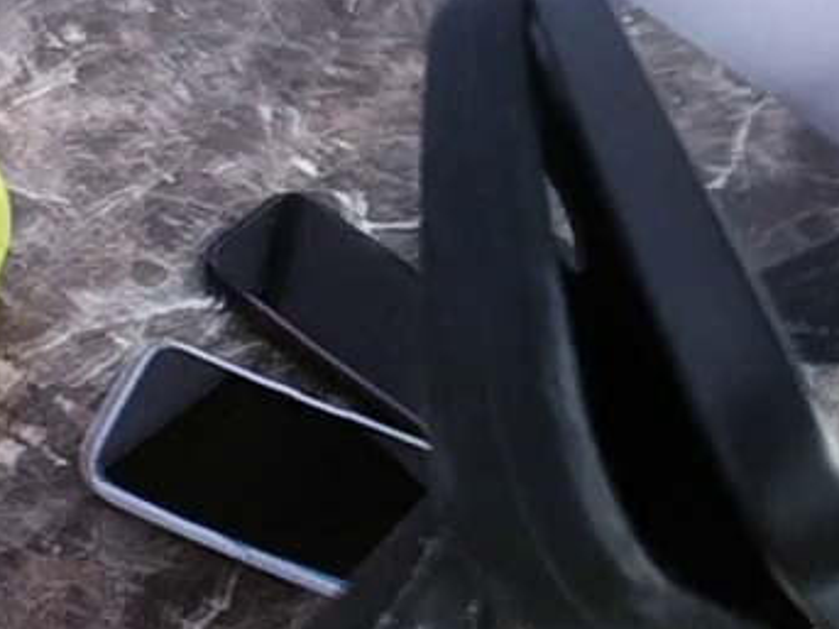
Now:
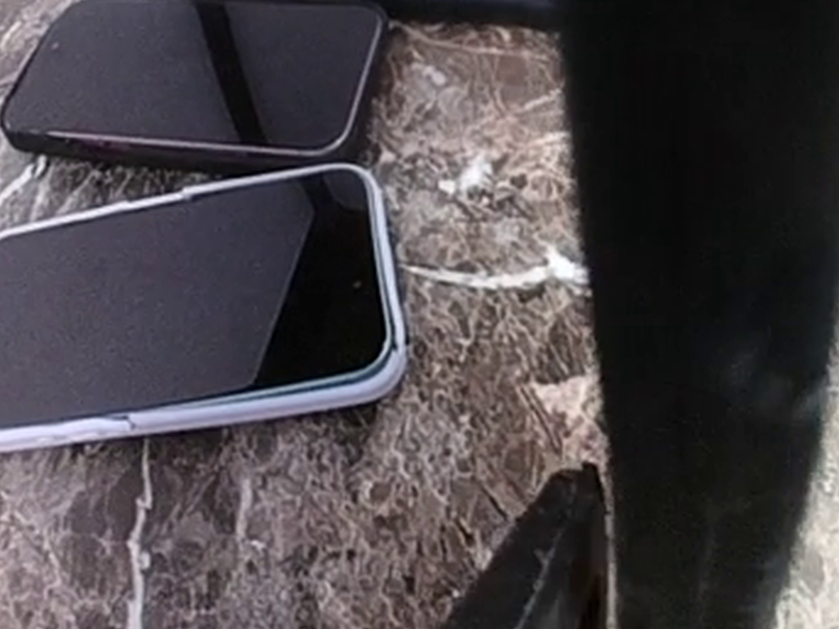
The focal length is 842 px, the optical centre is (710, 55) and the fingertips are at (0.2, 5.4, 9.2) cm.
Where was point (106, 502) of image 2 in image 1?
[186, 587]
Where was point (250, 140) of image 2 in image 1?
[406, 405]
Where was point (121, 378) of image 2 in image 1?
[237, 511]
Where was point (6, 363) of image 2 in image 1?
[147, 446]
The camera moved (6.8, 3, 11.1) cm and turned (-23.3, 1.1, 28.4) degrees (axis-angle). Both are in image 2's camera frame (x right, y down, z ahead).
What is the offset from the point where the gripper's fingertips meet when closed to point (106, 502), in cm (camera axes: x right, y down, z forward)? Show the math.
Same point in image 1: (186, 587)
Lens distortion: too large to triangulate
Depth ≈ 16.9 cm
Right of the camera ≈ -16.9 cm
Down from the camera ≈ 12.5 cm
From the fingertips = (right, down, depth) − fingertips = (-16.9, 12.5, 16.9) − (0.2, 5.4, 9.2) = (-17.1, 7.1, 7.7) cm
If I closed now, would that point be between the fingertips? no
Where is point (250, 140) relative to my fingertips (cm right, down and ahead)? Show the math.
Same point in image 1: (406, 405)
Lens distortion: too large to triangulate
Depth ≈ 24.3 cm
Right of the camera ≈ -14.9 cm
Down from the camera ≈ 2.8 cm
From the fingertips = (right, down, depth) − fingertips = (-14.9, 2.8, 24.3) − (0.2, 5.4, 9.2) = (-15.1, -2.6, 15.1) cm
If I closed now, would that point be between the fingertips? no
